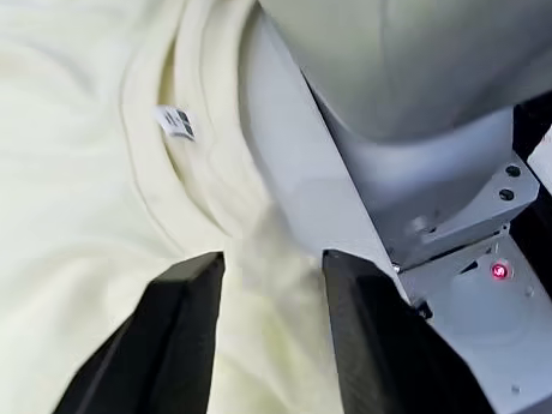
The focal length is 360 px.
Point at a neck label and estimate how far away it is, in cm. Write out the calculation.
Pixel: (175, 121)
Edge pixels: (155, 118), (192, 125)
Size in pixels = √((192 - 155)² + (125 - 118)²) = 38 px
Real size ≈ 1.8 cm
Distance from the camera = focal length · real size / size in pixels = 360 · 1.8 / 38 = 17.1 cm
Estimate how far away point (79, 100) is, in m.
0.181
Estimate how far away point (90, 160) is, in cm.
17.0
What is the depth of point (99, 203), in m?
0.162
